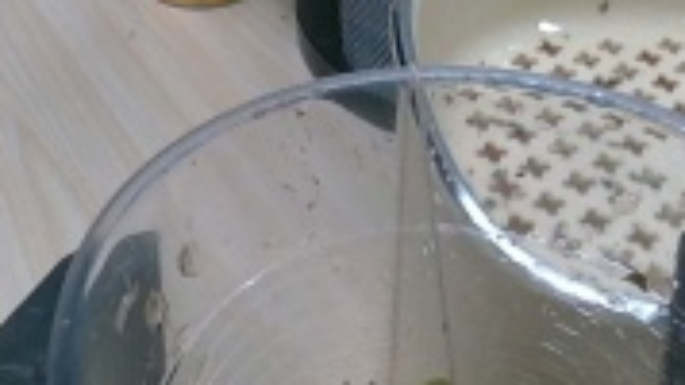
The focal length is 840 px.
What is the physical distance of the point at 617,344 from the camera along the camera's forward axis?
125 mm

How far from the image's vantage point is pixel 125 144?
0.358 meters

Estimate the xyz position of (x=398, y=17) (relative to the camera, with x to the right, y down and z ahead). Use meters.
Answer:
(0.013, -0.042, 0.202)

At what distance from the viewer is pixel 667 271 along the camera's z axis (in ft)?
0.375

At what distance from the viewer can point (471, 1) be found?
0.234 meters

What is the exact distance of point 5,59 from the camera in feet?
1.303

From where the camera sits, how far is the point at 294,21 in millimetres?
436

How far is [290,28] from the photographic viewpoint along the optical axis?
1.410 feet

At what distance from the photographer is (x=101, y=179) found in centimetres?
34.1

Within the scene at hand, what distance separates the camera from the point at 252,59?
1.342 ft
